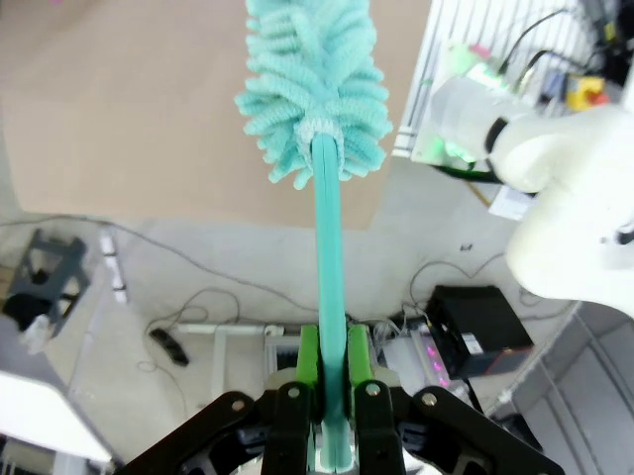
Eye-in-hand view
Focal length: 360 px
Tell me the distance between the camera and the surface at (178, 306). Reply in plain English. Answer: Depth: 71 inches.
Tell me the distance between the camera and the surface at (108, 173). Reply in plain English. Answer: Around 18 inches.
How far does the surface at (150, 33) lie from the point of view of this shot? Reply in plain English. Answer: I'd estimate 14 inches.
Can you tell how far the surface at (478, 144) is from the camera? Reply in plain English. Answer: 19 inches from the camera.
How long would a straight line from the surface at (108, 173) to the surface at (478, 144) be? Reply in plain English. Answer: It's about 21 inches.
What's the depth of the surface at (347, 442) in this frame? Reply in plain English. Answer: Estimated at 5 inches.
